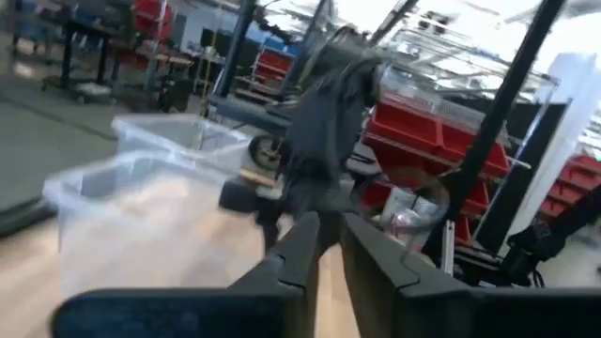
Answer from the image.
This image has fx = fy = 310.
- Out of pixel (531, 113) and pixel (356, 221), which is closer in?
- Pixel (356, 221).
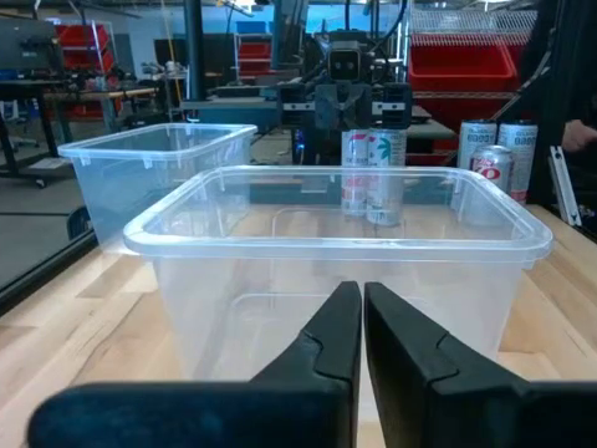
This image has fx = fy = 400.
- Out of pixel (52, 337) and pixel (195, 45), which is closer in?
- Pixel (52, 337).
